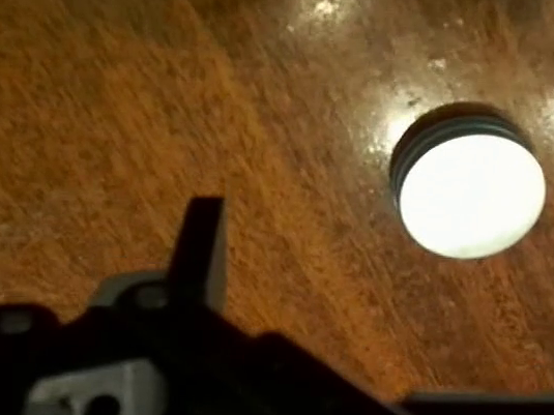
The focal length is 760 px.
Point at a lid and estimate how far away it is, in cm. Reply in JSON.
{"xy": [471, 198], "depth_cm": 21.6}
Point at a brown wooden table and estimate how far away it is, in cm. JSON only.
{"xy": [28, 77], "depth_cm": 21.1}
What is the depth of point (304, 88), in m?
0.212
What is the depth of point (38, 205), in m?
0.230
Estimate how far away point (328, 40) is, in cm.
20.6
